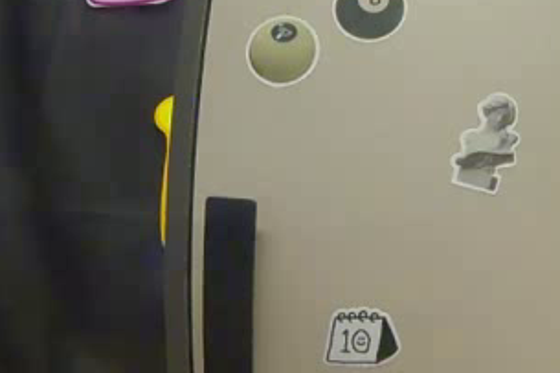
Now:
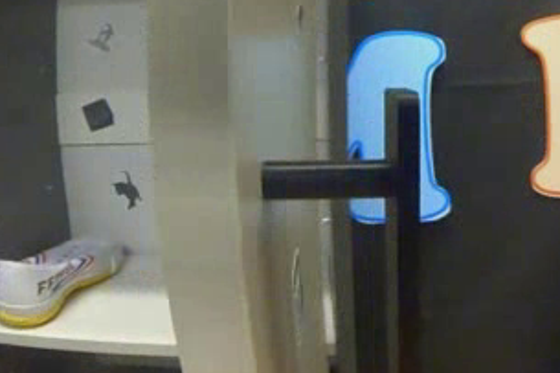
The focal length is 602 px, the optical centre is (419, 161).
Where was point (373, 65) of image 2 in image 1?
out of view
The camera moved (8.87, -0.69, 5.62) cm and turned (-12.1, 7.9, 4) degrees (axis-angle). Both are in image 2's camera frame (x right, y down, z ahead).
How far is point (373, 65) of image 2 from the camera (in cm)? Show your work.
Match in image 1: out of view, so can't triangulate
Depth by eye ~ 84.0 cm
